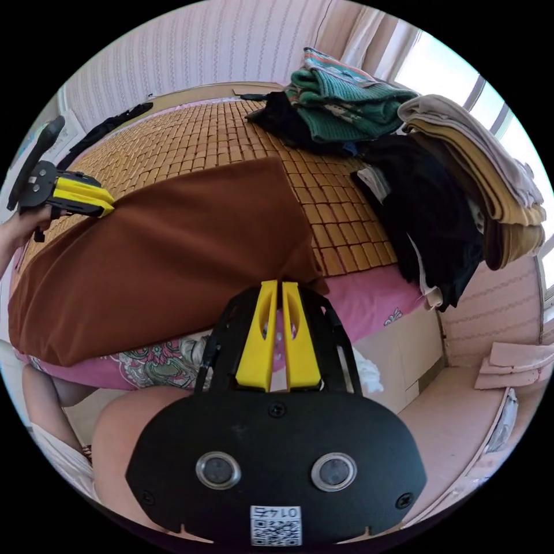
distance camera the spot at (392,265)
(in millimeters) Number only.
232
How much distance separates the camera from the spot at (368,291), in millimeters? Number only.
213
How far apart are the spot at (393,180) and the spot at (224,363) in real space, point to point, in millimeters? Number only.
339
